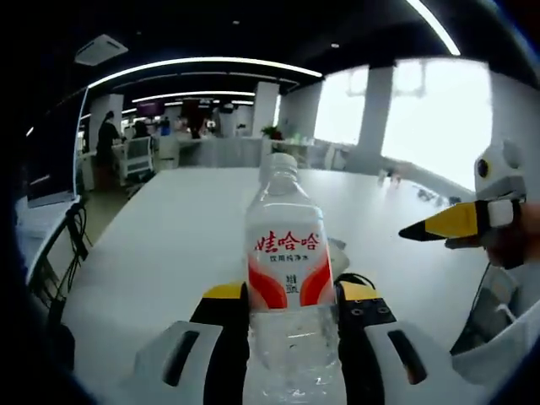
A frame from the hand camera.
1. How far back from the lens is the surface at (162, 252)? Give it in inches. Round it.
13
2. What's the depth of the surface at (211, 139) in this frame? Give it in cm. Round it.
136
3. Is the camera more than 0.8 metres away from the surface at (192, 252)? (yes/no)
no
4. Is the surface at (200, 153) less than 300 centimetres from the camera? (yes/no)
yes
